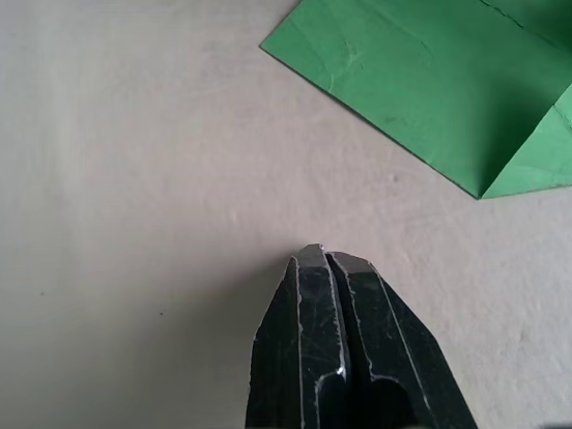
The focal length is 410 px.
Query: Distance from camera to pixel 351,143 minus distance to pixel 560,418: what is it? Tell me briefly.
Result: 27 mm farther.
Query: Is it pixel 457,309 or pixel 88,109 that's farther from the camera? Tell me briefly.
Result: That's pixel 88,109.
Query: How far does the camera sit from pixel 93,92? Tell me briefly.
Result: It's roughly 130 mm from the lens.
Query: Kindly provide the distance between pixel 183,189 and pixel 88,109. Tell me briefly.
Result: About 43 mm.
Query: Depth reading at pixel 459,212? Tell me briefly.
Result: Maybe 111 mm.
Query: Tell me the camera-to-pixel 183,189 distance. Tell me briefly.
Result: Looks like 118 mm.
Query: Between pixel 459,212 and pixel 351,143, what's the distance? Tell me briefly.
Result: That's roughly 36 mm.
